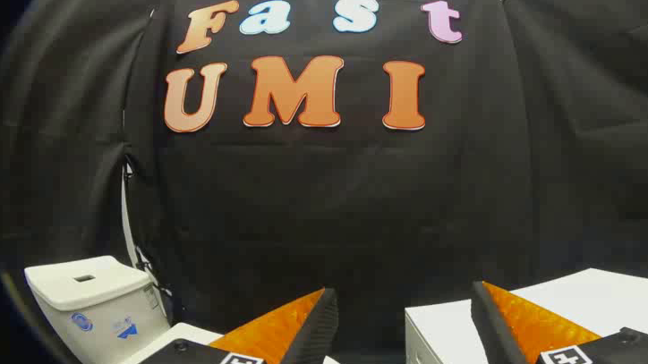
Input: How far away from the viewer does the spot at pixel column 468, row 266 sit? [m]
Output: The distance between the lens and the spot at pixel column 468, row 266 is 0.983 m.
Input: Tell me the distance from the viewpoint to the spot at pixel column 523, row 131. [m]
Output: The photo places the spot at pixel column 523, row 131 at a depth of 0.929 m.
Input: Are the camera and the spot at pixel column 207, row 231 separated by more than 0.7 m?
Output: Yes.
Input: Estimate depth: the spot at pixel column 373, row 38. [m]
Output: The spot at pixel column 373, row 38 has a depth from the camera of 1.031 m.
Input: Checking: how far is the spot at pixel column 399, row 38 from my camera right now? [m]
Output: The depth at the spot at pixel column 399, row 38 is 1.016 m.
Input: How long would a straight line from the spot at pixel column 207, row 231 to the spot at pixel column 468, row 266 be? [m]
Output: The vector from the spot at pixel column 207, row 231 to the spot at pixel column 468, row 266 has a length of 1.112 m.
